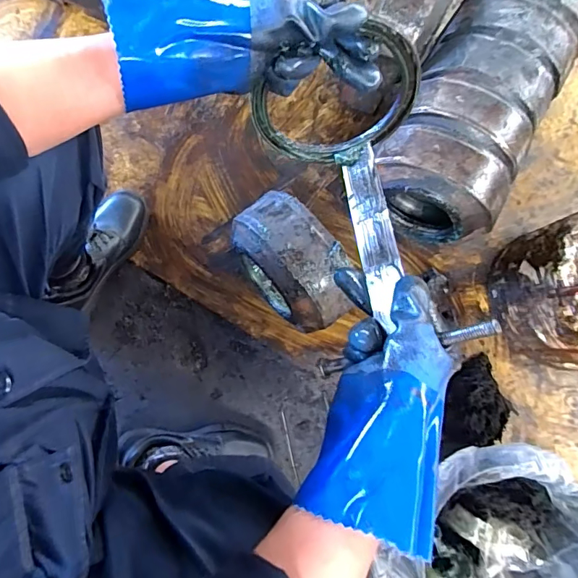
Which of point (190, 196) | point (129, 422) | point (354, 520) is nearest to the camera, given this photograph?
point (354, 520)

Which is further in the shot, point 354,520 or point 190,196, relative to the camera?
point 190,196

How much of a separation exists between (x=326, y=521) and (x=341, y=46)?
1.211 ft

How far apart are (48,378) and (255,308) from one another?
501mm

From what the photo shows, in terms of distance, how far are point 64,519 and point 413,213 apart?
72.5 cm

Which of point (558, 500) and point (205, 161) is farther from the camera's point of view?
point (205, 161)

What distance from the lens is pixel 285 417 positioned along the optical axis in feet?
2.614

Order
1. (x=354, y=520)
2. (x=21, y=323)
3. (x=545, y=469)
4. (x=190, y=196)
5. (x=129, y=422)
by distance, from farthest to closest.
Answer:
(x=190, y=196)
(x=129, y=422)
(x=545, y=469)
(x=21, y=323)
(x=354, y=520)

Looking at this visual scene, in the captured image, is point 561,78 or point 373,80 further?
point 561,78

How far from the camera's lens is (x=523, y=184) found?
94.4 cm

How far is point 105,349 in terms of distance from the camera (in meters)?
0.755

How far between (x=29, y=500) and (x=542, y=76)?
862 mm

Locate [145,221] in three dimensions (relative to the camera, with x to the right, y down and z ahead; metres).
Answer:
(-0.276, -0.129, 0.771)

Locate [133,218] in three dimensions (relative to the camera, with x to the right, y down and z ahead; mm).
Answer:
(-291, -131, 747)

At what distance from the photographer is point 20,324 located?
1.165 feet

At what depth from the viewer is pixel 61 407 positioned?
1.143 feet

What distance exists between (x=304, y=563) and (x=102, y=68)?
1.255 ft

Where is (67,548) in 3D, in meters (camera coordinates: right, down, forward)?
(-0.152, 0.174, 0.284)

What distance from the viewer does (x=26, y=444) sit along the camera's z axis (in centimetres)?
29.2

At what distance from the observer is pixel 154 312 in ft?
2.569

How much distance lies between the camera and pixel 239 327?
2.637 feet

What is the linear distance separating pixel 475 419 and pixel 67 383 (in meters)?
0.690

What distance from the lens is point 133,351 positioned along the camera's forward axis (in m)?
0.767
